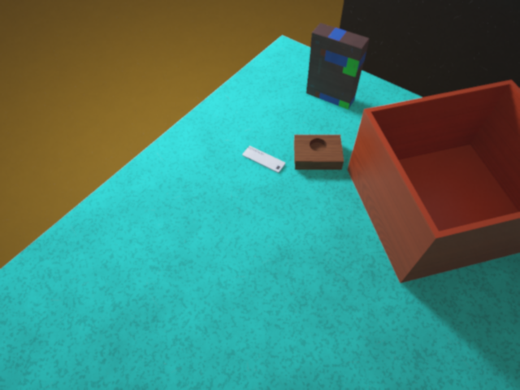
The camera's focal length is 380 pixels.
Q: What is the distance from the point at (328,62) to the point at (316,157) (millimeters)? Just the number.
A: 162
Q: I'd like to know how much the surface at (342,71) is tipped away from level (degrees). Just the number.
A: 90
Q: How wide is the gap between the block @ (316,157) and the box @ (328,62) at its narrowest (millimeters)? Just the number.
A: 80
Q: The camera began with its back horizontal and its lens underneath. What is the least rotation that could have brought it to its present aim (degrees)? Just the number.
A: 33
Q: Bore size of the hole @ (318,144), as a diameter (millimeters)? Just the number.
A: 28
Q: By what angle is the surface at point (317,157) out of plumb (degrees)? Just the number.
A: 88
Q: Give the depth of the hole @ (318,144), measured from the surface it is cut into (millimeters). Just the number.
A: 11
